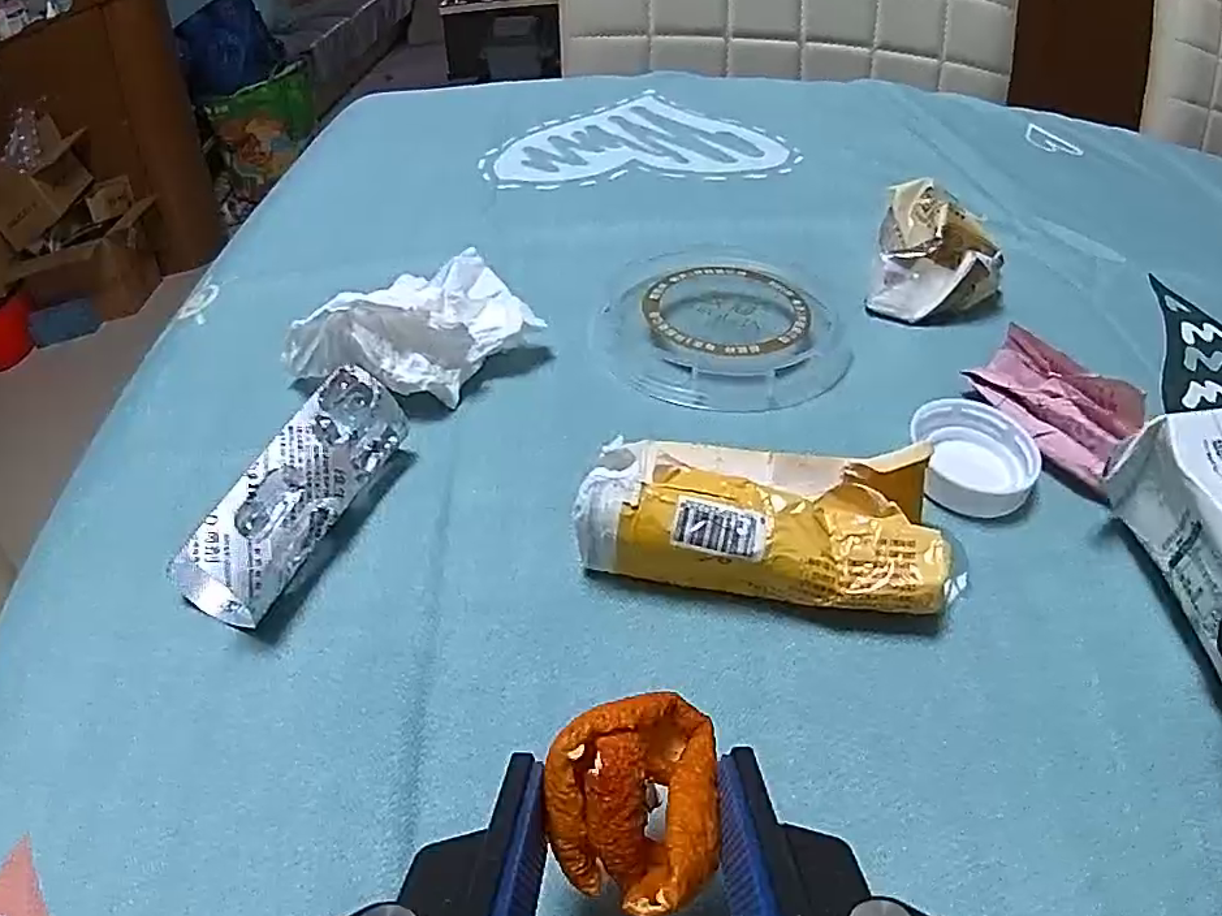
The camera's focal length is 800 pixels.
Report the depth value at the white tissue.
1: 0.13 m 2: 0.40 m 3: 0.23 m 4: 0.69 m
3
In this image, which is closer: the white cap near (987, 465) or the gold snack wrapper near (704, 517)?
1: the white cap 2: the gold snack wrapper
2
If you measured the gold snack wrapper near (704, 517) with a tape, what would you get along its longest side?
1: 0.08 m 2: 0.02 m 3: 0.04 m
1
